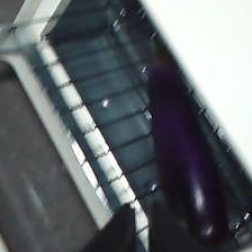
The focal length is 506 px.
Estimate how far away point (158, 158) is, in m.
0.44
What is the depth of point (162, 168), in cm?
43.1
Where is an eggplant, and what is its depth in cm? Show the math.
Location: (185, 150)
Endpoints: (157, 164), (208, 143)
Span in the image = √((208 − 157)² + (164 − 143)²) = 55 px
True span ≈ 4.8 cm
Depth = focal length × true span ÷ span in the image = 506 × 4.8 ÷ 55 = 44.2 cm
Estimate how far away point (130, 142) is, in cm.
47.5
